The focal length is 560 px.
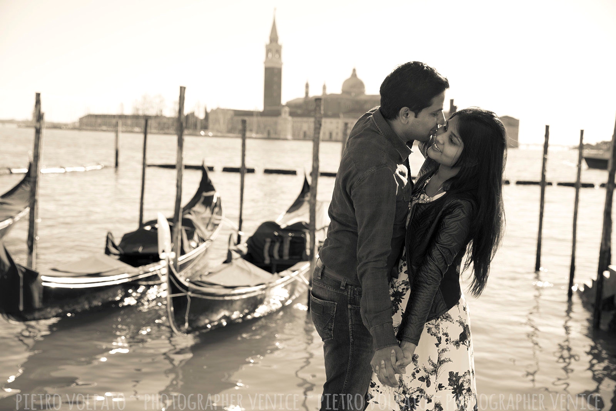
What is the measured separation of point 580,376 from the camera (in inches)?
133

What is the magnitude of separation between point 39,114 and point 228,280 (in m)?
2.40

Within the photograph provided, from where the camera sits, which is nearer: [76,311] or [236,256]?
[76,311]

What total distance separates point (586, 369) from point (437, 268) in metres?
2.83

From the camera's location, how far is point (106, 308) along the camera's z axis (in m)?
4.20

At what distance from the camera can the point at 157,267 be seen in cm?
464

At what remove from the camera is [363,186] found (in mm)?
1180

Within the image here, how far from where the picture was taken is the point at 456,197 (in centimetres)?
123

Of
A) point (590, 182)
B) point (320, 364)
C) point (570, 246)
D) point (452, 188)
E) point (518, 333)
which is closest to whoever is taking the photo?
point (452, 188)

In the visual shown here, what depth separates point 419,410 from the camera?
53.0 inches

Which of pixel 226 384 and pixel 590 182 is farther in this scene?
pixel 590 182

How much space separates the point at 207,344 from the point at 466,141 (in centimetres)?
284

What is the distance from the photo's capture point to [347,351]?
134 cm

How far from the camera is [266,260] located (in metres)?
4.90

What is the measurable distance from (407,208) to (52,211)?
33.8ft

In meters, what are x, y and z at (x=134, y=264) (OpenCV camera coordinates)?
(-1.47, 0.50, 4.71)

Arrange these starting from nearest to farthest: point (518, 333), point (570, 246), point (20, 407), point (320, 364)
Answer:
point (20, 407) → point (320, 364) → point (518, 333) → point (570, 246)

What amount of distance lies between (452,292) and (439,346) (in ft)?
0.44

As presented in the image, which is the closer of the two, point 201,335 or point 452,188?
point 452,188

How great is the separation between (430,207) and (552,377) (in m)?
2.62

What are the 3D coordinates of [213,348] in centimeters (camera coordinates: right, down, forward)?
(-61, 93, 362)

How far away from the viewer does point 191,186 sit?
16.9 metres

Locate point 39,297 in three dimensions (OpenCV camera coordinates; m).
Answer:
(-1.77, 0.61, 3.67)
